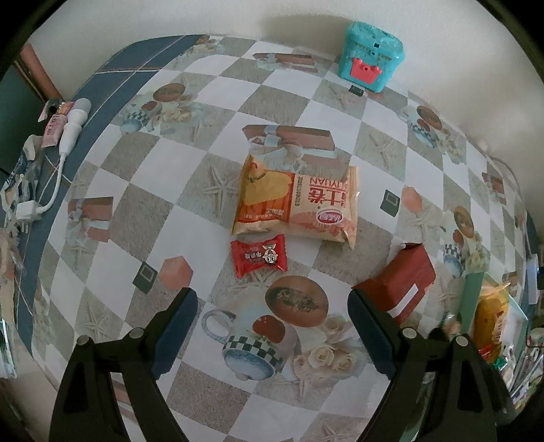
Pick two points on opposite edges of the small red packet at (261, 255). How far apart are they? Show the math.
Actual size ≈ 4.1 cm
Opposite edges: (233, 259), (285, 252)
Apparent size = √((285 − 233)² + (259 − 252)²) = 52 px
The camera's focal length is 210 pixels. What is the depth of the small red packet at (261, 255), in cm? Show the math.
Distance = focal length × actual size / apparent size = 210 × 4.1 / 52 = 16.6 cm
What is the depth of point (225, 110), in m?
0.20
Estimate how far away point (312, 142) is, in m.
0.20
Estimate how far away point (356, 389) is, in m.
0.14
